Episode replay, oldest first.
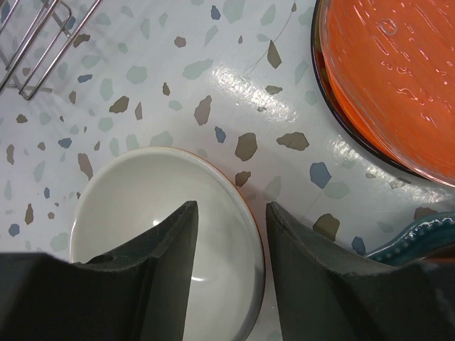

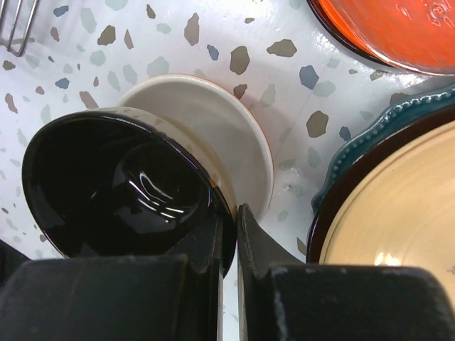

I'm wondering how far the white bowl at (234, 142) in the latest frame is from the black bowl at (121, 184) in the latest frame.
3.4 inches
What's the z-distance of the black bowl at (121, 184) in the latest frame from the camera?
6.8 inches
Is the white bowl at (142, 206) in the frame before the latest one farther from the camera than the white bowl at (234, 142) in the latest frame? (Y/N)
N
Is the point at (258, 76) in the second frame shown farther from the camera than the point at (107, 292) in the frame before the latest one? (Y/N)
Y
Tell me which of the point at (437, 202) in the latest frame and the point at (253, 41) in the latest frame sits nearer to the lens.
The point at (437, 202) in the latest frame
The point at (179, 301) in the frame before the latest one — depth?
4.2 inches
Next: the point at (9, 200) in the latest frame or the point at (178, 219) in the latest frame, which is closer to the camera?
The point at (178, 219) in the latest frame
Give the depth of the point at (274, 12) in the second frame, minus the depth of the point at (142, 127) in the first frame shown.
-1.2 inches
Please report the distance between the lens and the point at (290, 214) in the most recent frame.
8.9 inches
